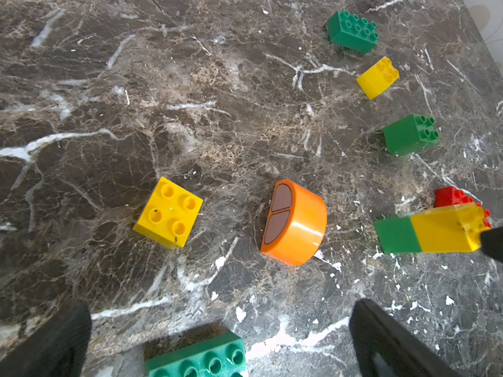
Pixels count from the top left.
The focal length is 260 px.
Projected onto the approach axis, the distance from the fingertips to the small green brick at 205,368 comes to 3.2 cm.
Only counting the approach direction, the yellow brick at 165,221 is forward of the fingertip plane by 6.7 cm.
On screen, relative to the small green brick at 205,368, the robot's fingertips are higher.
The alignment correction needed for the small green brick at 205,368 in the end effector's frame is 0.9 cm left and 9.3 cm down.
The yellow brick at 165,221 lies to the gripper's left.
